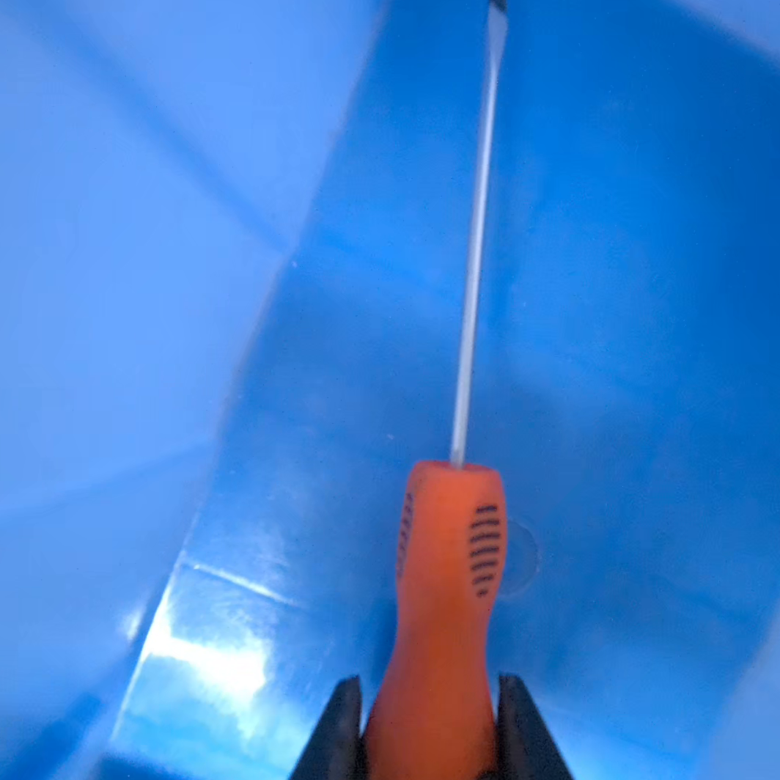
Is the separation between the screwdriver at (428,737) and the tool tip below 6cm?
yes

